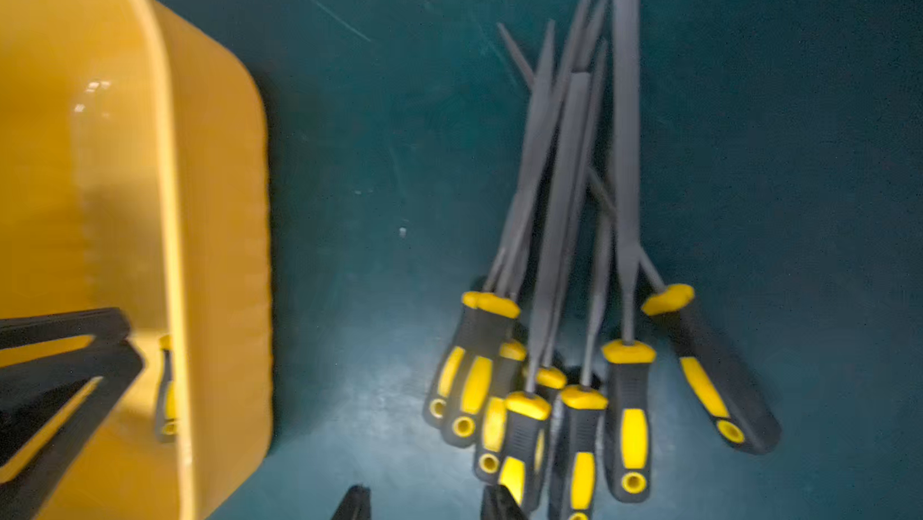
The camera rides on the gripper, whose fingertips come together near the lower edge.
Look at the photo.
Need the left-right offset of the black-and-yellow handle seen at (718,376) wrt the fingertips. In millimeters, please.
110 mm right
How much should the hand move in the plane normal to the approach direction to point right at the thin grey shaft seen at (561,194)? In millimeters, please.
62 mm right and 56 mm up
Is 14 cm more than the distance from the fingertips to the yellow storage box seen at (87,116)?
no
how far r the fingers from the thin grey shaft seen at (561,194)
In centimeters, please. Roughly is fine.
13 cm
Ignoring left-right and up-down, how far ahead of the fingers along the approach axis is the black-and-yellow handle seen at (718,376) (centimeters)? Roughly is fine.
5 cm
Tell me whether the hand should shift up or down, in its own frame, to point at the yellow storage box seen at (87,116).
up
